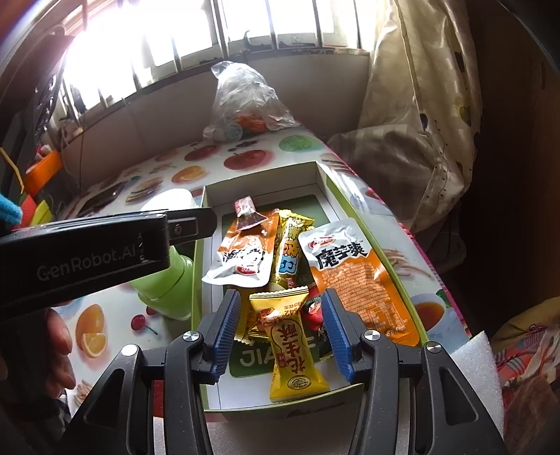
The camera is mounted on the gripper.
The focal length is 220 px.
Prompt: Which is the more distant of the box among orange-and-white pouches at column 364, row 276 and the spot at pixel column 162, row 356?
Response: The box among orange-and-white pouches at column 364, row 276 is the more distant one.

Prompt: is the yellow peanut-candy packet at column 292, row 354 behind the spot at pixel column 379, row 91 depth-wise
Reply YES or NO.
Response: NO

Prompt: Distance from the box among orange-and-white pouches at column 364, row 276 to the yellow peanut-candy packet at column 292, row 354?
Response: Estimated: 7.2 cm.

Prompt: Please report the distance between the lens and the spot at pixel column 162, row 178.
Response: Roughly 40.0 cm from the viewpoint.

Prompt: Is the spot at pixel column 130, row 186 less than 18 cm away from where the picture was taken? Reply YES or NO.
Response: NO

